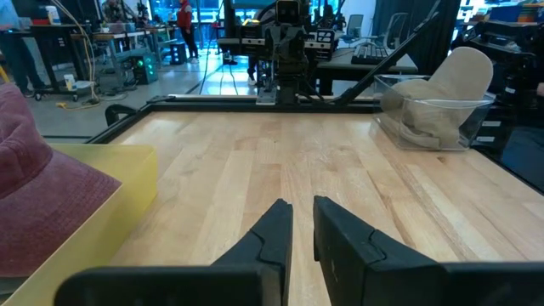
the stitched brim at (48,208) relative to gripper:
8.4 inches to the left, 2.9 inches down and 4.6 inches forward
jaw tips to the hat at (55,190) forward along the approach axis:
5.3 inches
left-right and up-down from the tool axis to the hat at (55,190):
8.6 inches to the left and 2.5 inches down
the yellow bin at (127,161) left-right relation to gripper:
left
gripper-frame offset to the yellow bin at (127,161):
8.3 inches to the left, 3.1 inches down and 9.9 inches forward
